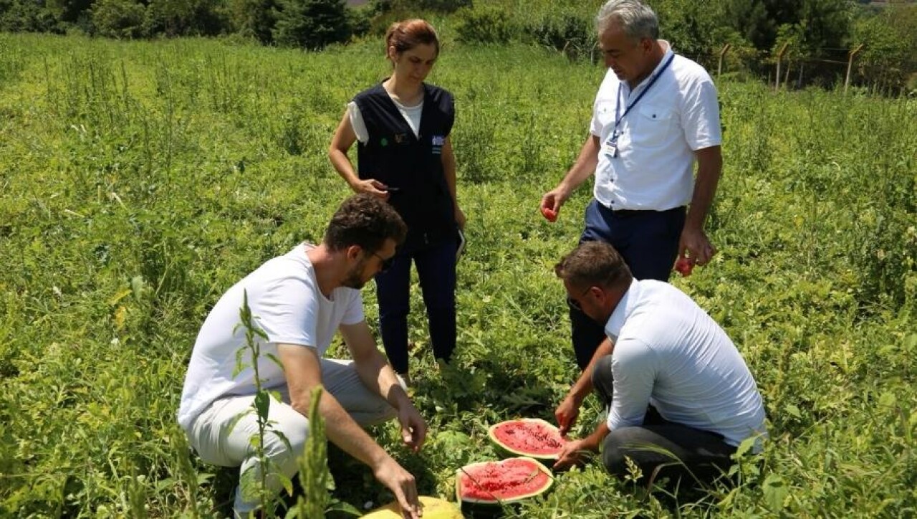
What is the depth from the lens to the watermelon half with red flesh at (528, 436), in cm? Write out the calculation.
Edges: (488, 428), (567, 444)
Real span across the line of sight ≈ 38.5 cm
Span in the image = √((567 − 488)² + (444 − 428)²) = 81 px
Focal length ≈ 720 px
Depth = focal length × real span ÷ span in the image = 720 × 38.5 ÷ 81 = 342.2 cm
